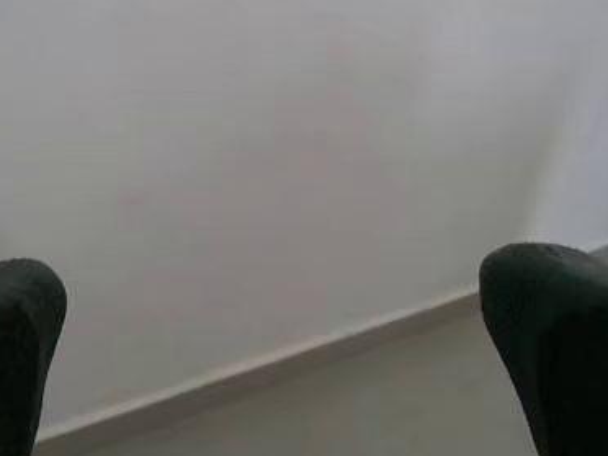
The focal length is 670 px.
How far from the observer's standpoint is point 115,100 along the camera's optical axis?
746mm

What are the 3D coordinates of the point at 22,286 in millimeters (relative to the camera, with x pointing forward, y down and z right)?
(86, 8, -38)

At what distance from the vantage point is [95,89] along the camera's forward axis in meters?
0.730

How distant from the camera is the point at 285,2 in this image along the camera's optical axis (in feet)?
2.638

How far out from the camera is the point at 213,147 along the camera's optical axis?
2.740 feet

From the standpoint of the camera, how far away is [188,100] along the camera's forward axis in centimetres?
79.1

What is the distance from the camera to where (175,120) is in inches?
31.17

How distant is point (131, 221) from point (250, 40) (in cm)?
26.8

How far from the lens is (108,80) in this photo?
2.406 ft

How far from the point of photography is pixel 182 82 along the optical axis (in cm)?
77.6

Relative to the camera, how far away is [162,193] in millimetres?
824

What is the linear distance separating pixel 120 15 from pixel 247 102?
0.194 metres

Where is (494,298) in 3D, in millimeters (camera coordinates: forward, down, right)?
(108, 11, 29)

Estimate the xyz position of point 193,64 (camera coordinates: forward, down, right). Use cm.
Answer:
(77.5, -19.4, -13.1)
